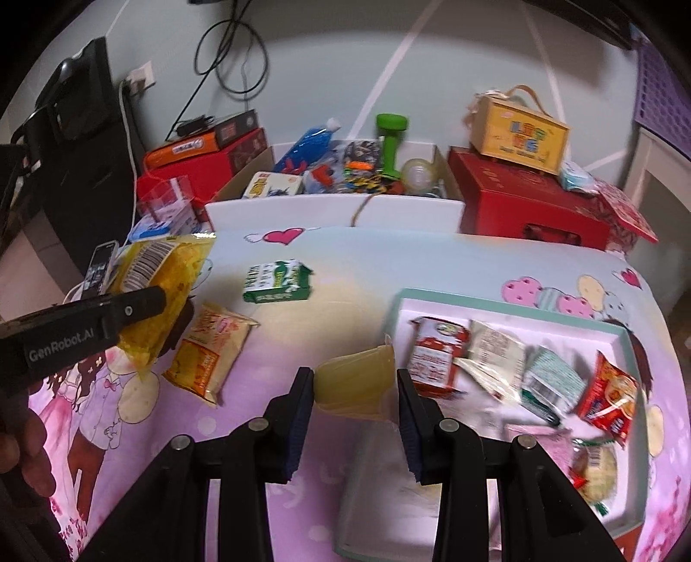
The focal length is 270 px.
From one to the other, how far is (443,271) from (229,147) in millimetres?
486

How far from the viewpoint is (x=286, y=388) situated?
0.22m

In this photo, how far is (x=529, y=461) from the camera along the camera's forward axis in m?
0.06

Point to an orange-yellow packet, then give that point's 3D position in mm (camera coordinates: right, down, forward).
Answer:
[212, 354], at (-122, 44, 210)

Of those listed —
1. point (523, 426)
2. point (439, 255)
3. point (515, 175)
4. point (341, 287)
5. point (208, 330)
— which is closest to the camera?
point (523, 426)

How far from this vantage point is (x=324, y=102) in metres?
0.49

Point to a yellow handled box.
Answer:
(521, 132)

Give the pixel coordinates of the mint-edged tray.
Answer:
[496,308]

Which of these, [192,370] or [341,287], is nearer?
[192,370]

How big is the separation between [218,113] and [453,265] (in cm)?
68.8

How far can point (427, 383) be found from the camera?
18.9 cm

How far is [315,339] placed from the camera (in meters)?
0.25

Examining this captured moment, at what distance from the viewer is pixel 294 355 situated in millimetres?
241

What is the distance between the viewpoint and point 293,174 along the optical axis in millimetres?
471

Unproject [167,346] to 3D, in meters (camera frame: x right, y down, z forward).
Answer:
(-0.207, 0.047, 0.249)

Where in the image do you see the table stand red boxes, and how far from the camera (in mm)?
(518, 203), 350 mm

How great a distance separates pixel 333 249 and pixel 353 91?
16.99 inches

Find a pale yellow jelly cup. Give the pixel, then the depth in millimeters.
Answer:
[354,382], 107 millimeters

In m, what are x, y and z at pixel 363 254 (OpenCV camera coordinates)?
(0.017, -0.062, 0.327)

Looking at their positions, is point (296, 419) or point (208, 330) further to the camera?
point (208, 330)

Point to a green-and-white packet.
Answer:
(277, 283)

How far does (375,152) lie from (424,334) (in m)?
0.46

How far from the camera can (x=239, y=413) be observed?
0.20 meters
